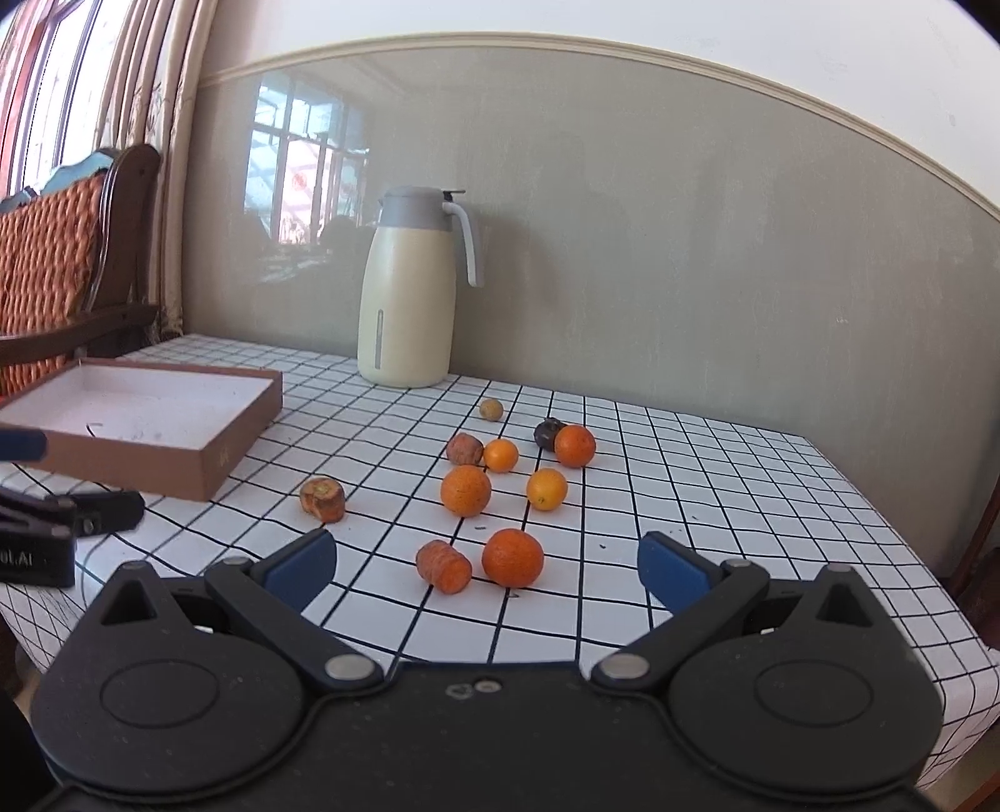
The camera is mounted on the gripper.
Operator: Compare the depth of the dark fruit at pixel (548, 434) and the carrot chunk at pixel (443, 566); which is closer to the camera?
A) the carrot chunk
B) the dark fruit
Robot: A
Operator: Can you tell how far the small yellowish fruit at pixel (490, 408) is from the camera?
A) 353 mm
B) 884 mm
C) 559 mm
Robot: C
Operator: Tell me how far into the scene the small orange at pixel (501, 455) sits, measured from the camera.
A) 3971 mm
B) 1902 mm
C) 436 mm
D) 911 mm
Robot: C
